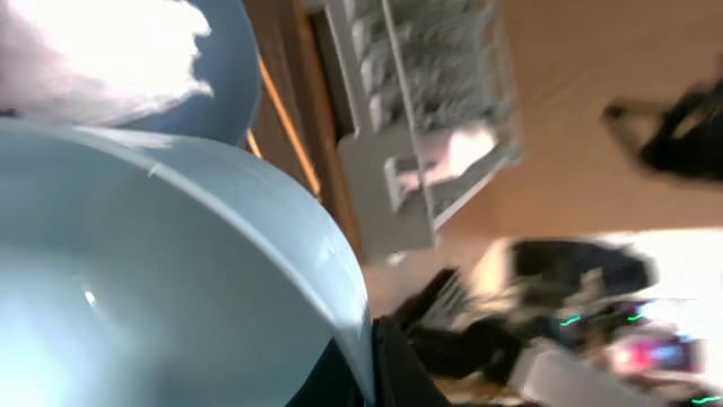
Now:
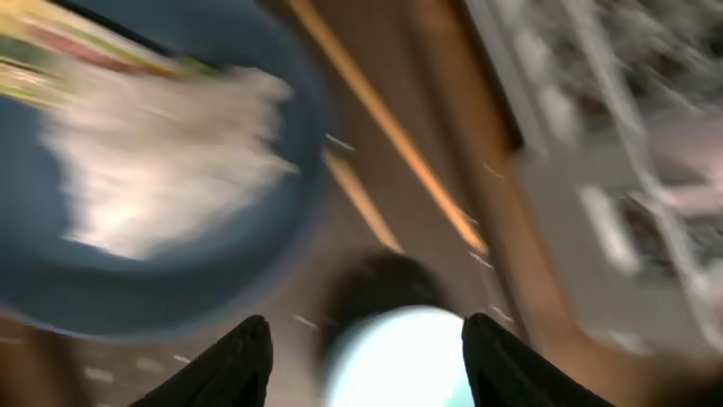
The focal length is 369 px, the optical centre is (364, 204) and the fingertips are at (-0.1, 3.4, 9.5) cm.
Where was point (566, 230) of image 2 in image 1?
[366, 185]
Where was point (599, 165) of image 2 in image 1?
[394, 146]
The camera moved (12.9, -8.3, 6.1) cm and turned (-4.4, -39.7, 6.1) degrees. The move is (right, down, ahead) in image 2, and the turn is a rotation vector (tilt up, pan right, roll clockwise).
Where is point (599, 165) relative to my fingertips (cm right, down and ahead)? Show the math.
Match in image 1: (394, 146)
Lens distortion: small
With the camera's turn undone = (394, 146) rotated by (4.4, 39.7, -6.1) degrees = (716, 65)
Parallax in x = 716 - 599 = 117 px
Pixels from centre = 716 - 364 = 352 px
Depth = (focal length * move right - pixels from centre * move ahead) / parallax = (369 * 12.9 - 352 * 6.1) / 117 = (4760.1 - 2147.2) / 117 = 2612.9 / 117 = 22.3 cm
Right of the camera ≈ 14.4 cm
Down from the camera ≈ -2.4 cm
Offset = (right, down, depth) - fingertips = (14.4, -2.4, 22.3) - (-0.1, 3.4, 9.5) = (14.5, -5.8, 12.8) cm
Between the fingers? no
